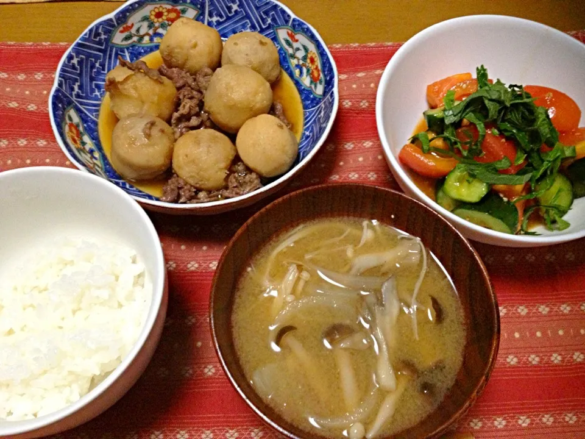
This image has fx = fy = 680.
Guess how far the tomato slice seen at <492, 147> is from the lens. approximately 0.334 m
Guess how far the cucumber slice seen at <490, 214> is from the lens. approximately 0.321 m
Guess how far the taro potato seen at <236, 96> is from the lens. approximately 0.341 m
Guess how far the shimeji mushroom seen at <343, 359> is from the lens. approximately 0.290 m
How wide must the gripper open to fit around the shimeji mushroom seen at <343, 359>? approximately 0.015 m
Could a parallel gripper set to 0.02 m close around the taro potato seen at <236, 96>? no
